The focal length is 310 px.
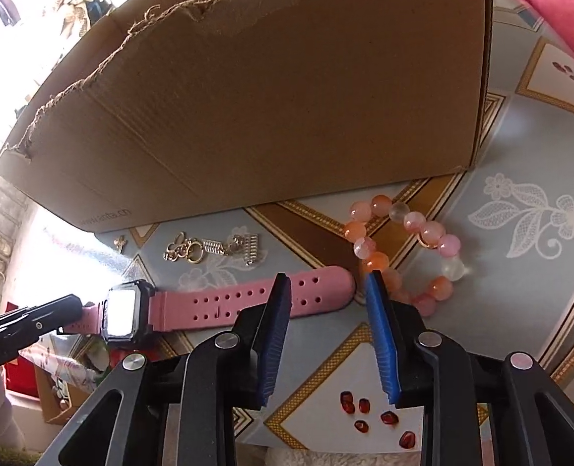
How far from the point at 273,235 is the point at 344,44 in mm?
112

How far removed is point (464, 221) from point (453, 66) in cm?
7.1

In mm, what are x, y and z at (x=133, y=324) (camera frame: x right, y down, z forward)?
(-95, 57, 164)

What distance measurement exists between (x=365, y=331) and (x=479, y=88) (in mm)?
113

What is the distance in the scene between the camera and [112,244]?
0.239m

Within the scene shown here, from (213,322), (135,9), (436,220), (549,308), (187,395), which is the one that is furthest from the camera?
(135,9)

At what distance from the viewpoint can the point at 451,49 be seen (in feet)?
0.251

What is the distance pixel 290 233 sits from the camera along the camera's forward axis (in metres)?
0.170

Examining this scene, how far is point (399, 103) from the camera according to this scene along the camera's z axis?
0.103 meters

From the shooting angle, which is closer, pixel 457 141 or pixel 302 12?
pixel 302 12

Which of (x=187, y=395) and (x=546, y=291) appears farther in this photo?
(x=546, y=291)

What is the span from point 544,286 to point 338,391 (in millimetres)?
102

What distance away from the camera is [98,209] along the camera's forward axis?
8.31 inches

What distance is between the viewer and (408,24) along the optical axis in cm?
7.2

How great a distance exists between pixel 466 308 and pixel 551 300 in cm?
4.1

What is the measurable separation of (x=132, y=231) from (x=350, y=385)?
0.203 m

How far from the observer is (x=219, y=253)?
0.606 feet

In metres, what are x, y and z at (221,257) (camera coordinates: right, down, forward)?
(-0.040, 0.015, 0.183)

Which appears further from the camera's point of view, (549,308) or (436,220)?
(436,220)

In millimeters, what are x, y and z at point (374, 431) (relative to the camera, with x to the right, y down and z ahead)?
(34, 87, 107)

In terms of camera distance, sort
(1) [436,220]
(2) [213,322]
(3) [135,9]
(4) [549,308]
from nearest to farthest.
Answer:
(4) [549,308], (1) [436,220], (2) [213,322], (3) [135,9]

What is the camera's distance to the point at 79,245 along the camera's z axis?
10.50 inches

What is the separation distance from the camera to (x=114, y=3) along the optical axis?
125.7cm
